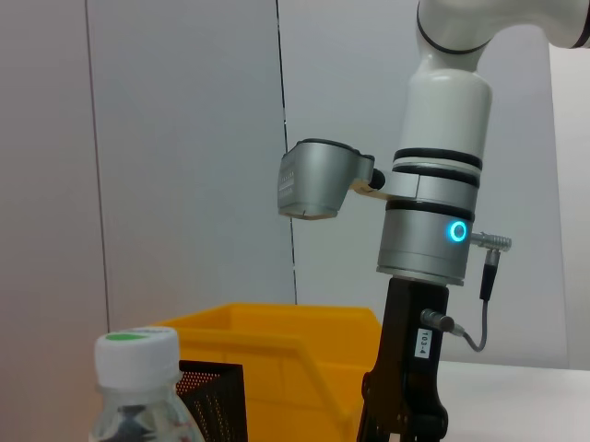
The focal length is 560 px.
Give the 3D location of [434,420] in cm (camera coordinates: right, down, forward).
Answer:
(9.7, 13.2, 37.9)

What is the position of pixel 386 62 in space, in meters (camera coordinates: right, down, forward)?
(0.148, -0.246, 0.857)

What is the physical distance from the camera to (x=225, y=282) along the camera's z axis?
2.492 feet

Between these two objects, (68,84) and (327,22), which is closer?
(68,84)

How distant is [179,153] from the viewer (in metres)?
0.696

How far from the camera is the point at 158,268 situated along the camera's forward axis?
649 millimetres

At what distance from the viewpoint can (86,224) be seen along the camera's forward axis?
567 mm

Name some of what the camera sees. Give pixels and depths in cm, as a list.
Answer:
- yellow bin (277,360): 48.0 cm
- bottle cap (139,350): 20.7 cm
- pen holder (213,397): 39.4 cm

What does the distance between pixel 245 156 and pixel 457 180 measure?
0.481 meters

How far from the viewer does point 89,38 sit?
589 millimetres

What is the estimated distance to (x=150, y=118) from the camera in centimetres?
65.7

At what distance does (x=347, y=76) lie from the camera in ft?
2.901

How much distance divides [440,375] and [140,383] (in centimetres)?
61.2

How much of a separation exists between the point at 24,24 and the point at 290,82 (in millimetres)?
475

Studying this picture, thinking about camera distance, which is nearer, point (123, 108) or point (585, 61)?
point (123, 108)

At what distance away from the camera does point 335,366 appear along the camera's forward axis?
59.1 cm

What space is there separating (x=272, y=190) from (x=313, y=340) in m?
0.335

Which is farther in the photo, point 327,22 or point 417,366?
point 327,22
